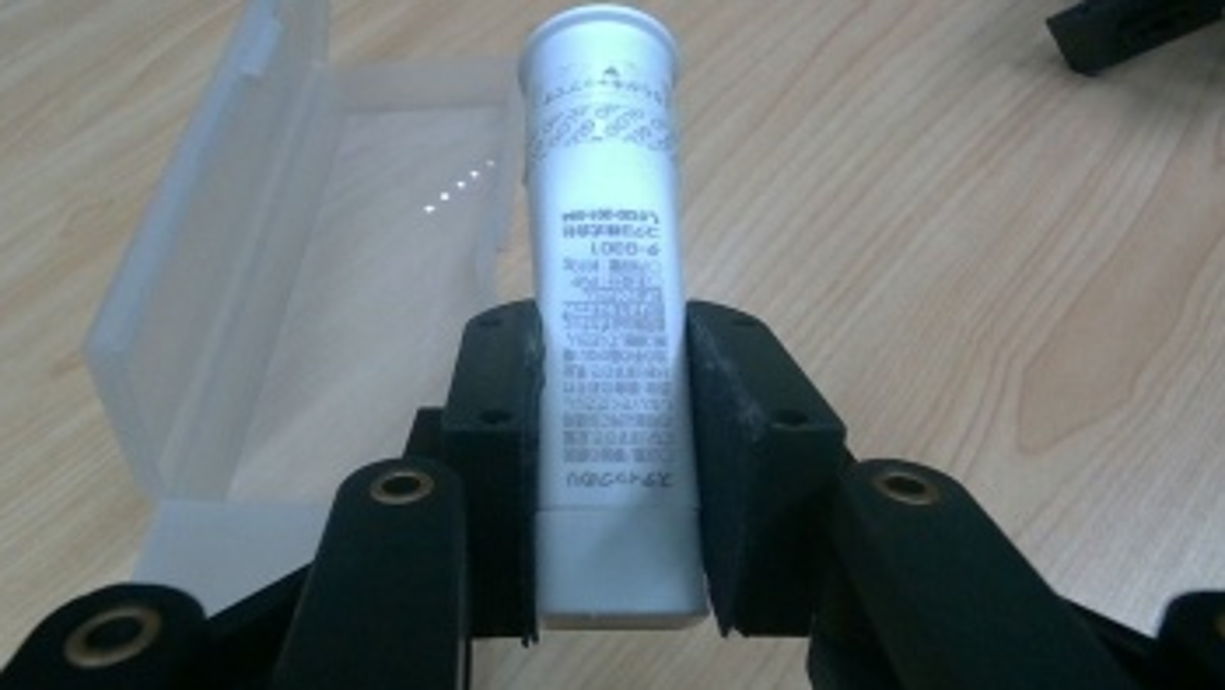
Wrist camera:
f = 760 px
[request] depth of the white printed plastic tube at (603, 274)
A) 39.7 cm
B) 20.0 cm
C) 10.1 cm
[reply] C
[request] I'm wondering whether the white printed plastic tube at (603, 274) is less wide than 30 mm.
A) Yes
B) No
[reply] A
